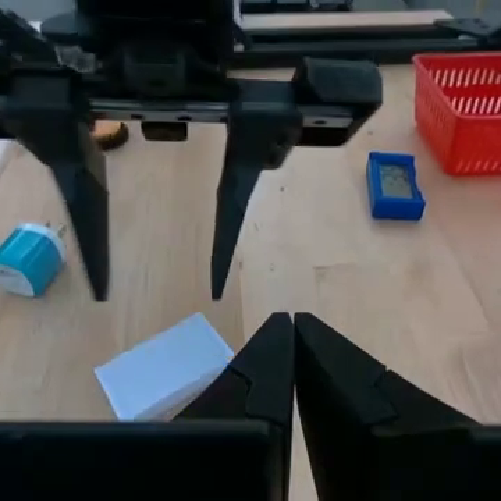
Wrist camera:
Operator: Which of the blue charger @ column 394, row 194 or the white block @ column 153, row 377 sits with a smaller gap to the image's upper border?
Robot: the blue charger
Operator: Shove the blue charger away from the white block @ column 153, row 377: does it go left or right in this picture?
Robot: right
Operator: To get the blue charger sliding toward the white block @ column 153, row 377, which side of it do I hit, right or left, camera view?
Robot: right
